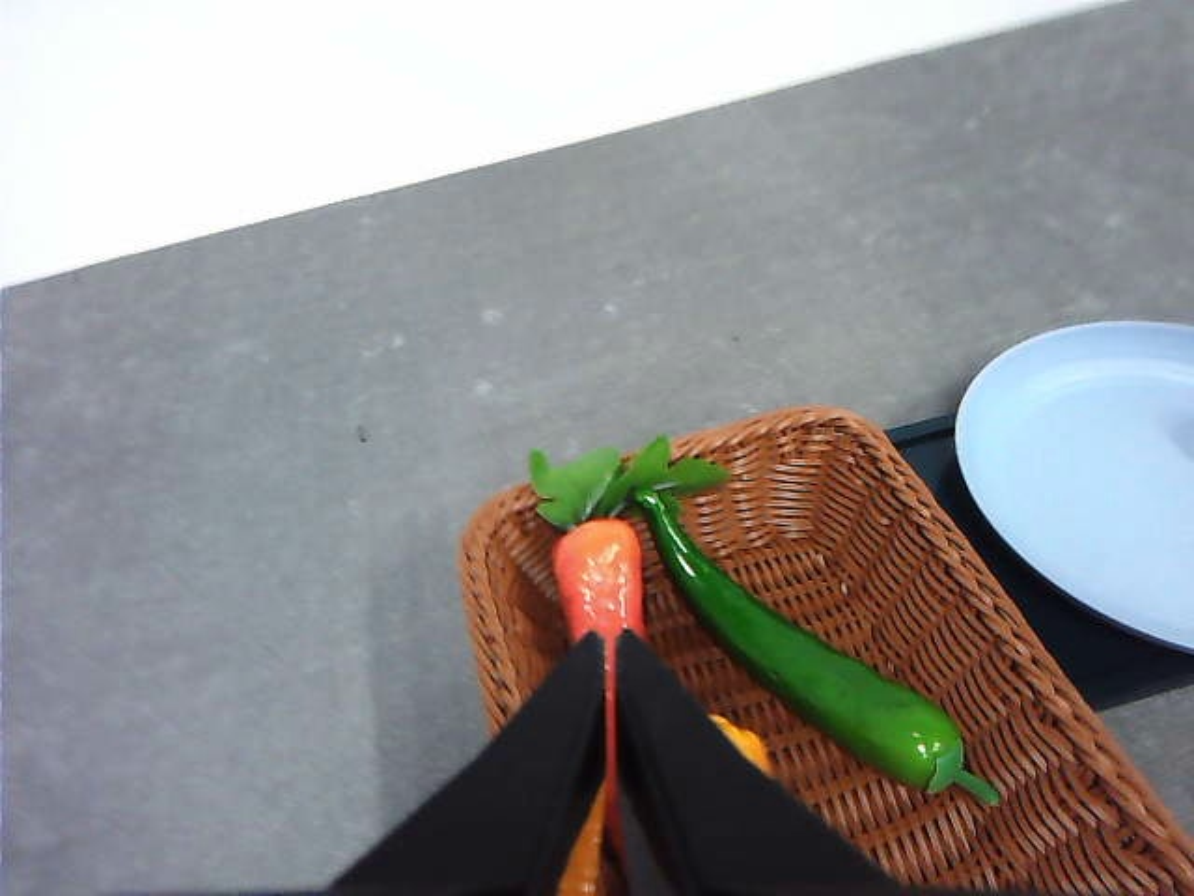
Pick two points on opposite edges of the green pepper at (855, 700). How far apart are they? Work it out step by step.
Physical size: about 15.6 cm
Edge pixels: (657, 545), (988, 804)
Size in the image = sqrt((988 - 657)^2 + (804 - 545)^2) = 420 px
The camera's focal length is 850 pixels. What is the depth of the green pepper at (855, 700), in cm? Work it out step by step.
Distance from the camera = focal length * physical size / size in the image = 850 * 15.6 / 420 = 31.6 cm
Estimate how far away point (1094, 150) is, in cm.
62.4
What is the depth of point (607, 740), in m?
0.105
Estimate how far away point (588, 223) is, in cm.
64.6
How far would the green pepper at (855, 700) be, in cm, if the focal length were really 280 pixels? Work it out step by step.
Distance from the camera = focal length * physical size / size in the image = 280 * 15.6 / 420 = 10.4 cm
